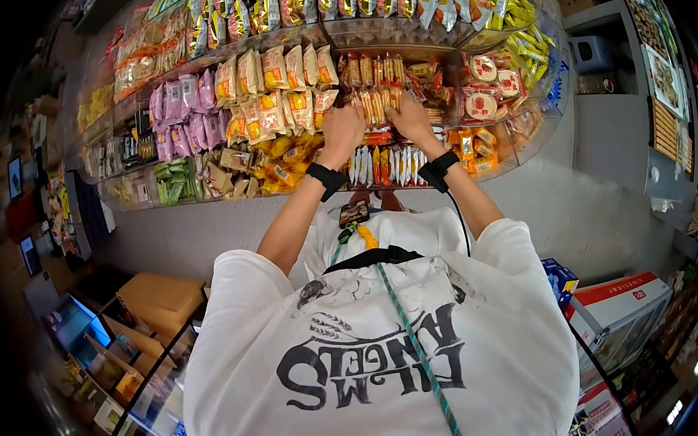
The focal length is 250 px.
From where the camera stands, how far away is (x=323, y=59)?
46.5 cm

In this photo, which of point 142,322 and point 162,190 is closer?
point 162,190

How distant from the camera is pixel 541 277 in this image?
223 millimetres

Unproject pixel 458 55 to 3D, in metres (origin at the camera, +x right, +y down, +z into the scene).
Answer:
(0.268, -0.409, 0.473)

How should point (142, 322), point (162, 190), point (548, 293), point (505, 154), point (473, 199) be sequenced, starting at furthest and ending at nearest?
1. point (142, 322)
2. point (162, 190)
3. point (505, 154)
4. point (473, 199)
5. point (548, 293)

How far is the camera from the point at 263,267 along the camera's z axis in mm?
346

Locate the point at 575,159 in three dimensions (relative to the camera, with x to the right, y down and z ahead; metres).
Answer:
(1.852, -0.499, 1.340)

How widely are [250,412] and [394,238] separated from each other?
0.37m

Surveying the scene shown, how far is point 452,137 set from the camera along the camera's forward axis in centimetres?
83.9

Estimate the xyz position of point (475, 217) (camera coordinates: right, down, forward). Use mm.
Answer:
(233, -2, 412)

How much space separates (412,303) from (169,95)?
679 mm

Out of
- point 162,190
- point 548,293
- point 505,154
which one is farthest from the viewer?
point 162,190

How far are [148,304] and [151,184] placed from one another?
1.68 m

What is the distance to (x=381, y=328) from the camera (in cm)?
26.4

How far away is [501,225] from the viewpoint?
0.34 meters

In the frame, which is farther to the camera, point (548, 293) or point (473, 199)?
point (473, 199)

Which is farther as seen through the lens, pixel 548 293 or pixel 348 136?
pixel 348 136

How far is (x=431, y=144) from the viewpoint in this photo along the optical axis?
41.7cm

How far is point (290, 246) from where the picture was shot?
1.424 ft

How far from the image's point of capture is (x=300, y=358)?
0.21 meters

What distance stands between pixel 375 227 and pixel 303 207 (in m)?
0.16

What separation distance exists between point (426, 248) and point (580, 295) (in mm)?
1995

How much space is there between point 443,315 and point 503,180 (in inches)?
62.29
